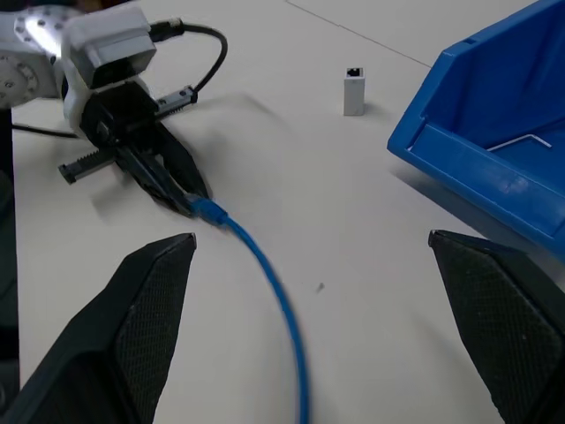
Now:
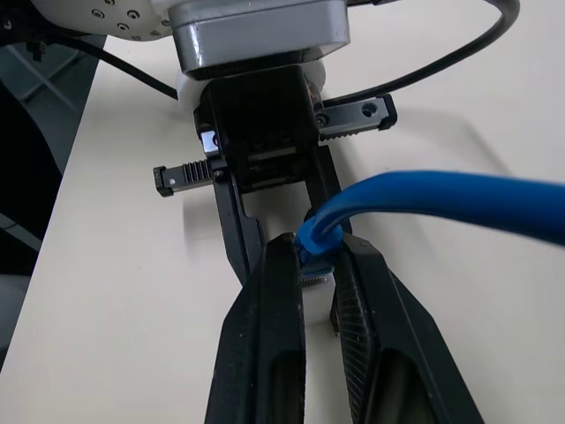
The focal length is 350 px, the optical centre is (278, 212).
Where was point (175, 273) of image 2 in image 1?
hidden
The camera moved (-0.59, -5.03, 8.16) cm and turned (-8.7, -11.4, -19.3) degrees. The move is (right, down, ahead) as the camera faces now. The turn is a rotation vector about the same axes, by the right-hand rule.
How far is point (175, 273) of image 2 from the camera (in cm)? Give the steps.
Match in image 1: hidden, so can't triangulate
Depth by eye ~ 18.7 cm
